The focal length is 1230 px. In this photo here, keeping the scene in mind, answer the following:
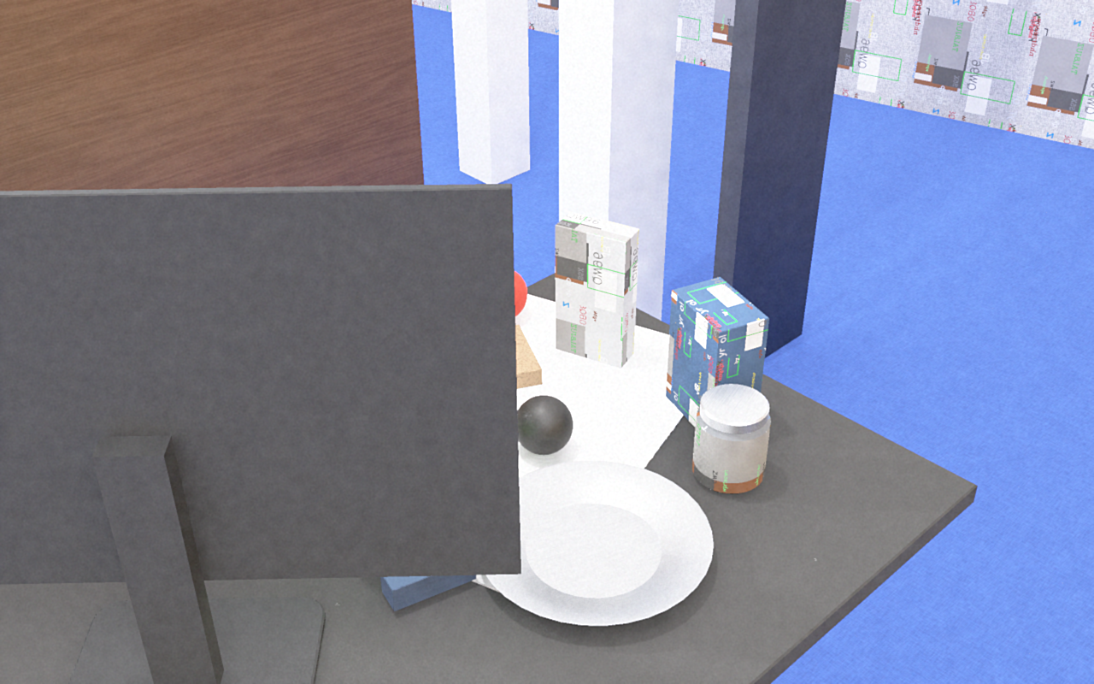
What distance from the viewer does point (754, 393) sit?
4.293 feet

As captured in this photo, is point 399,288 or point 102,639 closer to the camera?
point 399,288

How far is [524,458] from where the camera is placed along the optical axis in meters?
1.37

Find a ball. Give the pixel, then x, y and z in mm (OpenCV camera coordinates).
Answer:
(544, 424), at (-2, 89, 1332)

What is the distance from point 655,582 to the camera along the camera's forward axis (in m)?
1.20

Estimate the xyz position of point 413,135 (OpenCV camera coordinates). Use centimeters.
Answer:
(-20.1, -31.0, 184.8)

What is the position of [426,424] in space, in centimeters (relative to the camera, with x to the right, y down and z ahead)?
(-9.4, 6.5, 96.2)

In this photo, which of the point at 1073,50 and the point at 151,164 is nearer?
the point at 151,164

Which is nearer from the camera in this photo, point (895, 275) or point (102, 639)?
point (102, 639)

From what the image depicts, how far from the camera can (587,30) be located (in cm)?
234.4

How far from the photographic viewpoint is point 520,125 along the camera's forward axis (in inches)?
140.38

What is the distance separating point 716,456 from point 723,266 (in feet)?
4.48

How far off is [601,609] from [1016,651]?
49.30 inches

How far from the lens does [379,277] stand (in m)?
0.89

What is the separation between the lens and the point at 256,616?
1165mm

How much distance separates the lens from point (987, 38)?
3.79m

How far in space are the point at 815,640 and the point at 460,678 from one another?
0.34 meters

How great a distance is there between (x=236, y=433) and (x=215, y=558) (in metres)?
0.14
